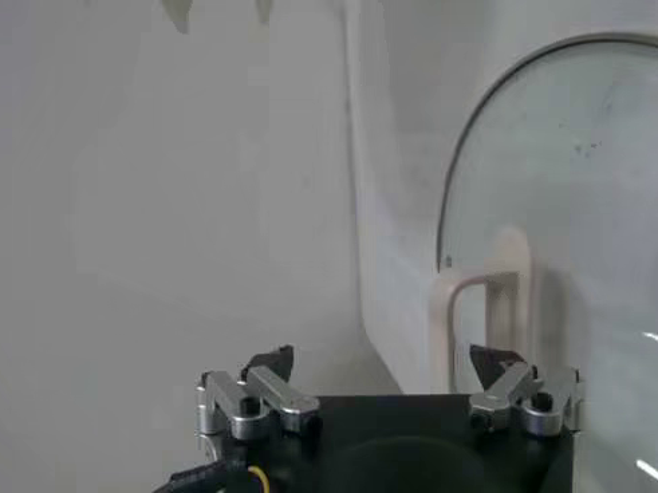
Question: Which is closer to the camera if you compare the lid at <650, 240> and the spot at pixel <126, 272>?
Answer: the lid at <650, 240>

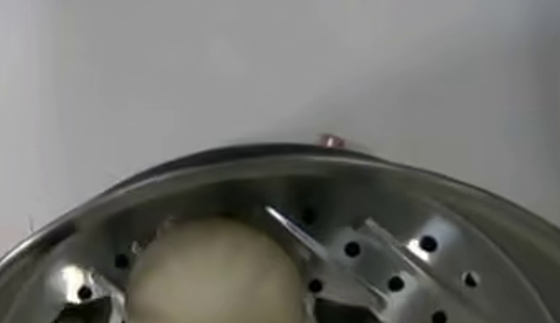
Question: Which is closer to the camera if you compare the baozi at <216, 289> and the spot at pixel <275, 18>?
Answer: the baozi at <216, 289>

